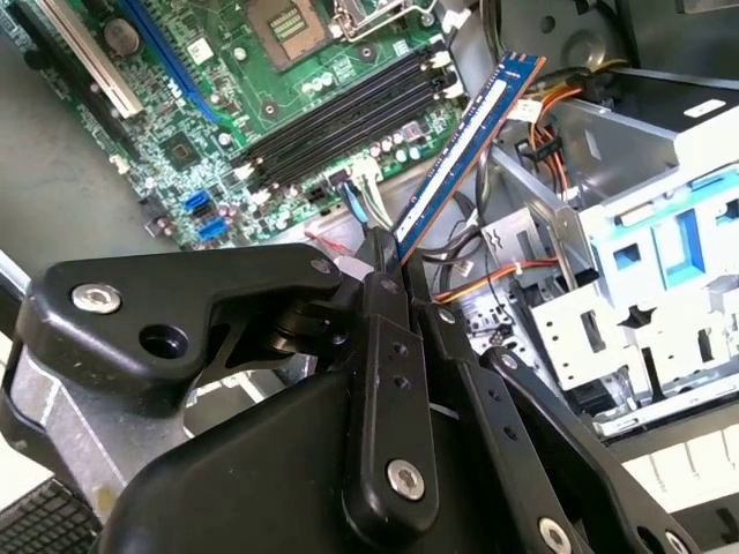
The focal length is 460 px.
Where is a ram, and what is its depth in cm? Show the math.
Pixel: (462, 143)
Edge pixels: (397, 246), (525, 55)
Size in pixels = √((525 − 397)² + (246 − 55)²) = 230 px
Physical size ≈ 7.0 cm
Distance = focal length × physical size / size in pixels = 460 × 7.0 / 230 = 14.0 cm
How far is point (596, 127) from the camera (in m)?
0.258
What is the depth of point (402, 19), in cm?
28.2
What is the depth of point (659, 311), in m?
0.228
